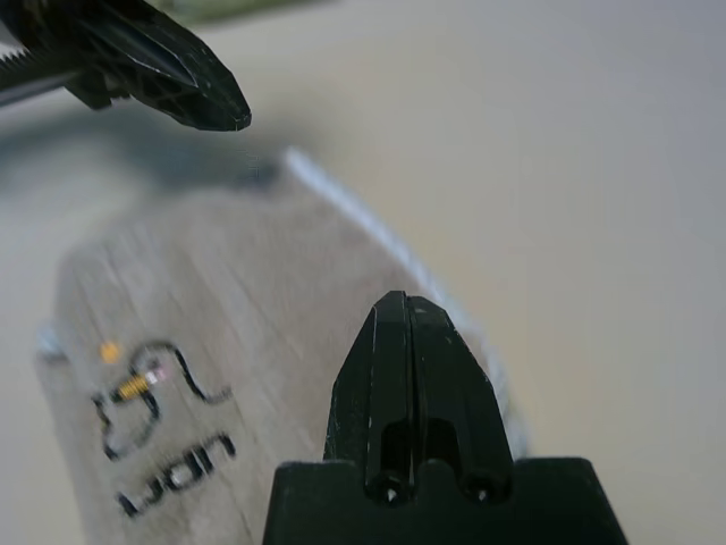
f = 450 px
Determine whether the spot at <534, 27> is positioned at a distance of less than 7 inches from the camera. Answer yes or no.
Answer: No.
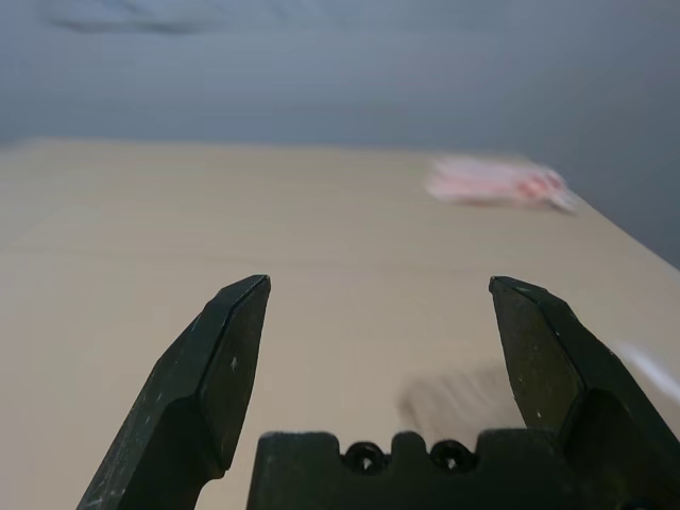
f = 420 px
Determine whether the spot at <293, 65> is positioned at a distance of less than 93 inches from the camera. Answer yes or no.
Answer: Yes.
